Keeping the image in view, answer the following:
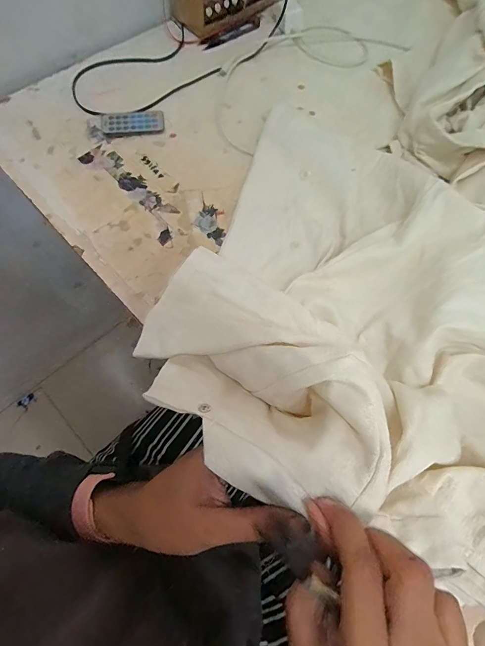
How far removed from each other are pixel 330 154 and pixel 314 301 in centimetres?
22.9

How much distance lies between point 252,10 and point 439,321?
604 millimetres

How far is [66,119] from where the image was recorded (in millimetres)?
481

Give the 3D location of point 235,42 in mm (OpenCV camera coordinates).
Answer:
(-11, -449, 554)

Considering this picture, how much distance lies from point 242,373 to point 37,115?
1.575 ft

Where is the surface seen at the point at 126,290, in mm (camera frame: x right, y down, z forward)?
(-134, -38, 401)

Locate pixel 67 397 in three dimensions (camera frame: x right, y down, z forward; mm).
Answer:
(-569, 243, 1123)

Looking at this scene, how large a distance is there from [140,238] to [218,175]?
13.7cm

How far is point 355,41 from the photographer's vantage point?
0.56 meters

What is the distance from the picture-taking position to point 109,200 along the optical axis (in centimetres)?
44.0

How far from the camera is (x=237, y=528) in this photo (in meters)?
0.22

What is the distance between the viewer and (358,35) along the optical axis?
57.1cm

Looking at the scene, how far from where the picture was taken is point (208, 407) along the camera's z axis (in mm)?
246

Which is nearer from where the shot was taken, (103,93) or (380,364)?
(380,364)

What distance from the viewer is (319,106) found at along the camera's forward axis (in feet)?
1.72

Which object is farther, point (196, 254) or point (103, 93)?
point (103, 93)

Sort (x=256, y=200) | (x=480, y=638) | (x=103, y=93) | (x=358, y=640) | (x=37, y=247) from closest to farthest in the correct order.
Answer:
(x=358, y=640) < (x=480, y=638) < (x=256, y=200) < (x=103, y=93) < (x=37, y=247)

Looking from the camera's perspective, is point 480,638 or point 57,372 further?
point 57,372

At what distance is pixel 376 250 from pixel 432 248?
6.4 centimetres

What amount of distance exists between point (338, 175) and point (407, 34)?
1.141ft

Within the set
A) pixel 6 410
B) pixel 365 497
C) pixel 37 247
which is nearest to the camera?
pixel 365 497

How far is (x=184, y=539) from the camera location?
0.720ft

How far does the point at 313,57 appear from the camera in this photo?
554mm
